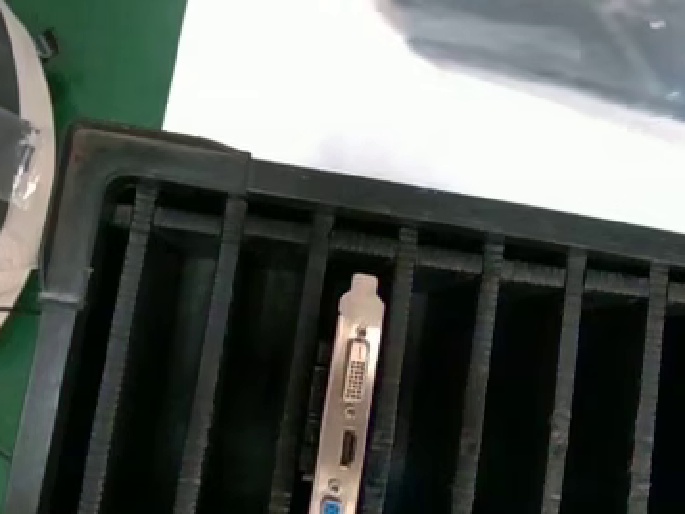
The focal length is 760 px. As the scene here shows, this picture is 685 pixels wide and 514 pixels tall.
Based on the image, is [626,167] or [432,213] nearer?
[432,213]

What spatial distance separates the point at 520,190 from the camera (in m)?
0.479

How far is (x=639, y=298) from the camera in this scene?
35.3 centimetres

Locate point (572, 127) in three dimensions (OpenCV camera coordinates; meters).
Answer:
(0.149, -0.084, 0.487)

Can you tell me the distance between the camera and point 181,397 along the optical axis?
1.425 feet

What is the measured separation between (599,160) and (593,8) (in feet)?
0.320

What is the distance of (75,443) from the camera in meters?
0.356

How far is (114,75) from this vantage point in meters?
1.143

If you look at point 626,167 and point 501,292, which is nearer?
point 501,292

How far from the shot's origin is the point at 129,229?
0.366m

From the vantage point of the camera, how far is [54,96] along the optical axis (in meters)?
1.126

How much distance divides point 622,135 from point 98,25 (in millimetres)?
909

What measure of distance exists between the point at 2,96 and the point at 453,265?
731 mm

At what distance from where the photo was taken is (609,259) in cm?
34.2

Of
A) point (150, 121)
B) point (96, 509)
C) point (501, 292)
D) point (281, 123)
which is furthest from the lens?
point (150, 121)

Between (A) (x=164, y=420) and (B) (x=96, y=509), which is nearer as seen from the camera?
(B) (x=96, y=509)

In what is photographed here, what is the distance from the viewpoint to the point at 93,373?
363 mm

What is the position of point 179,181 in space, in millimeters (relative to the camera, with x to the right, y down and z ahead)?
(-76, -35, 347)

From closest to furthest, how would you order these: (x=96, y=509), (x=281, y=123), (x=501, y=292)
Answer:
(x=96, y=509), (x=501, y=292), (x=281, y=123)

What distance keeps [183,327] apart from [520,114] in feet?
0.822

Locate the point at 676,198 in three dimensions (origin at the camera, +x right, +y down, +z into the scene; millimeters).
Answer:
(216, -38, 490)

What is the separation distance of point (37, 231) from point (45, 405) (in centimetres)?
66.6

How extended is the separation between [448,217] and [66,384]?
187mm
